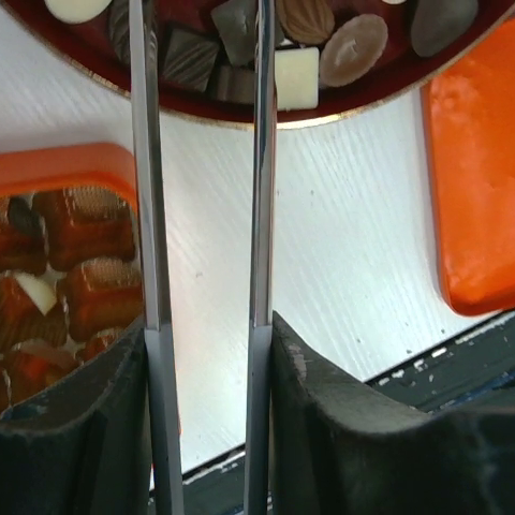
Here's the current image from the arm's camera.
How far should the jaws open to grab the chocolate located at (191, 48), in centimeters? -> 2.3 centimeters
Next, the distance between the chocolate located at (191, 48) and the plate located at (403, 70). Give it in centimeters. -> 10.6 centimeters
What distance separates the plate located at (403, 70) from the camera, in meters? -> 0.228 meters
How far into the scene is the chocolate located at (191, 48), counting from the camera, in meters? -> 0.211 meters
